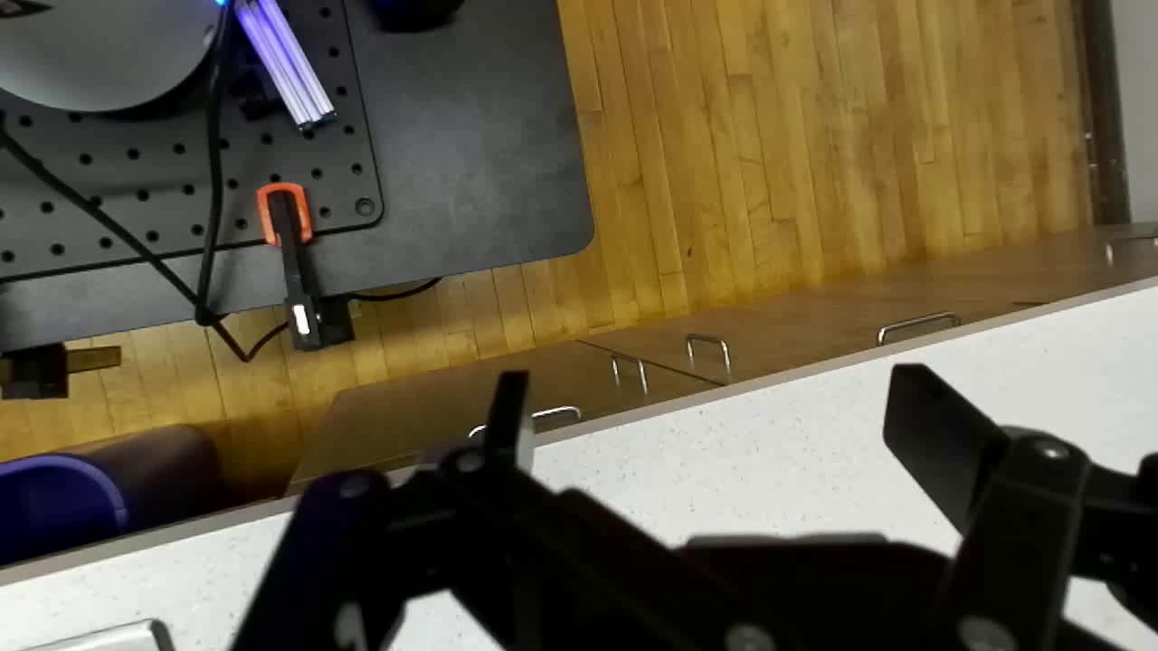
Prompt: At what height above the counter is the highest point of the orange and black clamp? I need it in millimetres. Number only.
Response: 32

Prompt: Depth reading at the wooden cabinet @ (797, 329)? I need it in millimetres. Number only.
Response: 894

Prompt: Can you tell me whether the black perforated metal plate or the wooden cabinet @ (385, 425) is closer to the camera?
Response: black perforated metal plate

